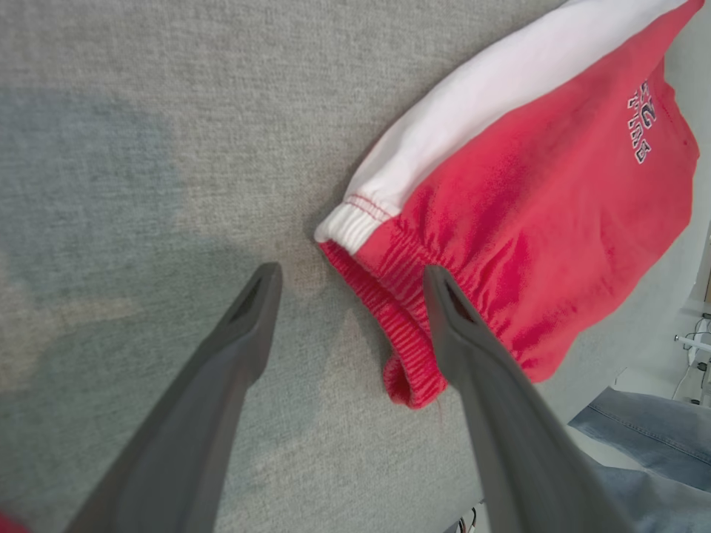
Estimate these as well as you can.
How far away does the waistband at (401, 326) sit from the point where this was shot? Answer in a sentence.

The camera is separated from the waistband at (401, 326) by 13.2 cm.

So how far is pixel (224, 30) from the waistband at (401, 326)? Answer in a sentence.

The direct distance between pixel (224, 30) and the waistband at (401, 326) works out to 10.9 cm.

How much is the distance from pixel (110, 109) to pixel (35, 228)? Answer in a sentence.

The direct distance between pixel (110, 109) and pixel (35, 228) works out to 3.5 cm.

